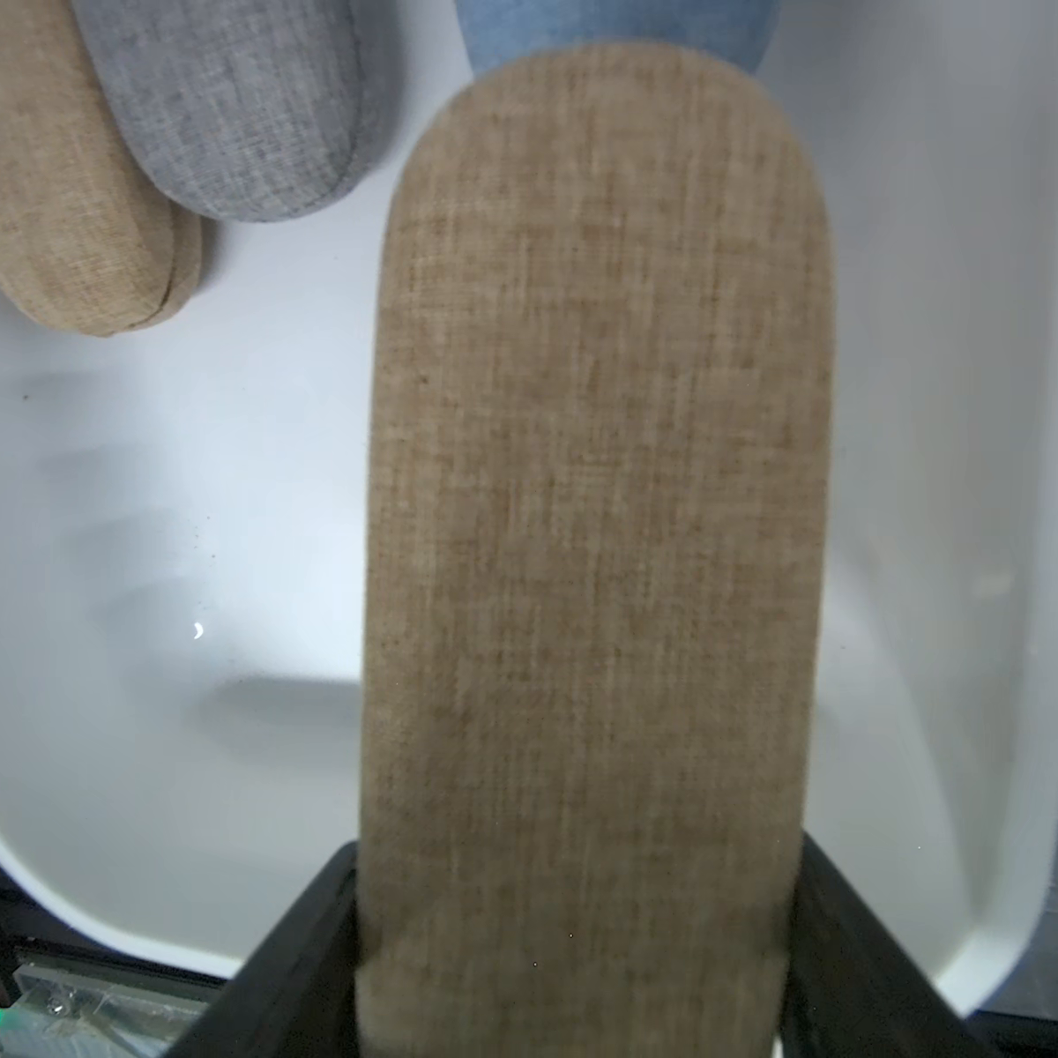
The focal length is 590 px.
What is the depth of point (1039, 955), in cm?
17.1
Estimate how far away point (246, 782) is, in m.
0.189
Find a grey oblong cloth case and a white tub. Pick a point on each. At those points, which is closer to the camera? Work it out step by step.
Grey oblong cloth case: at (242, 85), depth ≈ 11.9 cm
White tub: at (84, 512), depth ≈ 17.5 cm
Compare the depths: 11.9 < 17.5
Closer to the camera: grey oblong cloth case
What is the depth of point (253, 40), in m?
0.116
